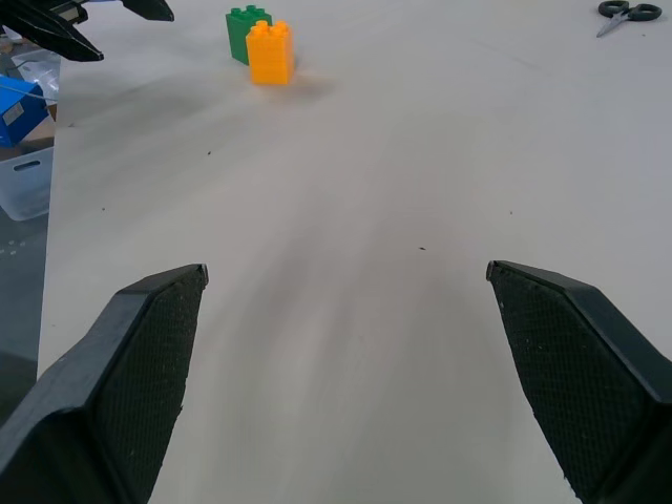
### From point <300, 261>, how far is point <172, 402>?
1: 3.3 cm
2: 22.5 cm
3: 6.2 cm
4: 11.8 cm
4

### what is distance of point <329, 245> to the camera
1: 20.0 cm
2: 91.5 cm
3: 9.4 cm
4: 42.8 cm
1

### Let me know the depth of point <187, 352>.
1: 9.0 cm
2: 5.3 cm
1

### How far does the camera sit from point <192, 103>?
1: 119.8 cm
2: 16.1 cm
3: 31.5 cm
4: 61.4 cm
3

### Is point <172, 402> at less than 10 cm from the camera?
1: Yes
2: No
1

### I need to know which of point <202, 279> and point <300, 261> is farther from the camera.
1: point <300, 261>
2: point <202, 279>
1

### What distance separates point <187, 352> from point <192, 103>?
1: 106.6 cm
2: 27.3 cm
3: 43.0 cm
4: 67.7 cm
2

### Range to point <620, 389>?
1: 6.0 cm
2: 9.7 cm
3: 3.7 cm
1

